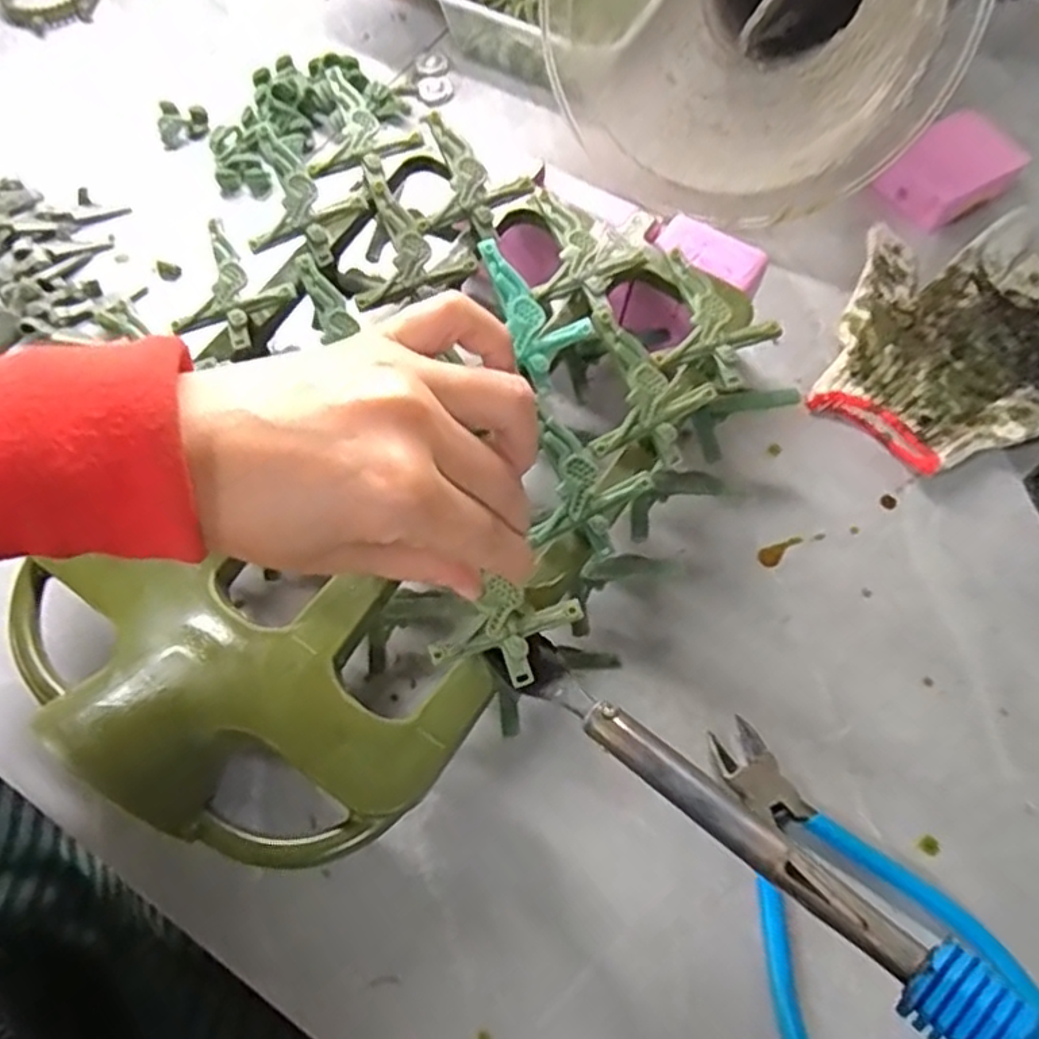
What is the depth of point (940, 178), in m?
0.48
